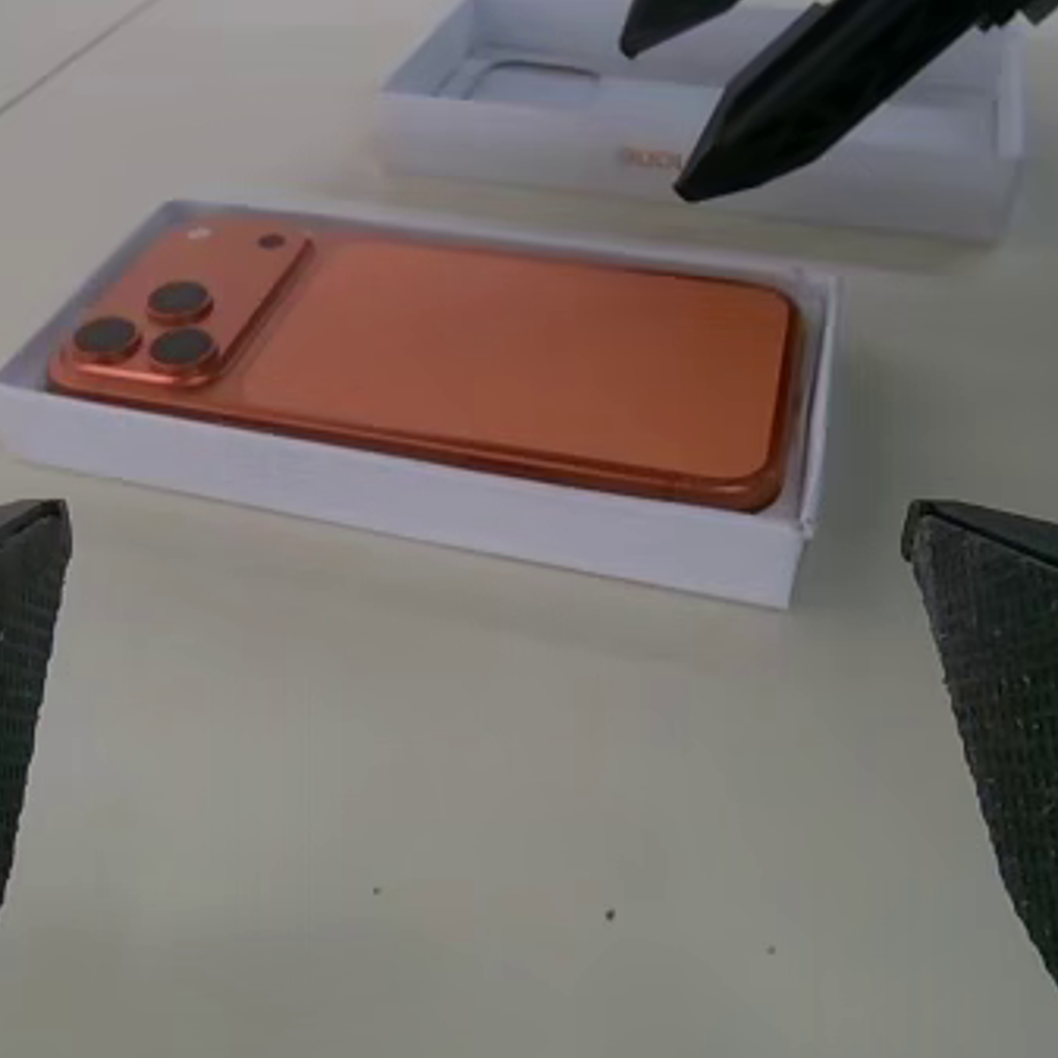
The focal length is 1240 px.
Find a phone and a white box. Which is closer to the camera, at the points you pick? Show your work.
Phone: pixel (475, 356), depth ≈ 26.2 cm
White box: pixel (698, 550), depth ≈ 22.4 cm
Depths: 22.4 < 26.2
Closer to the camera: white box
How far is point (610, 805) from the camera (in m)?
0.20
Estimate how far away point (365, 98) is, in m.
0.42
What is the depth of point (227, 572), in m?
0.24
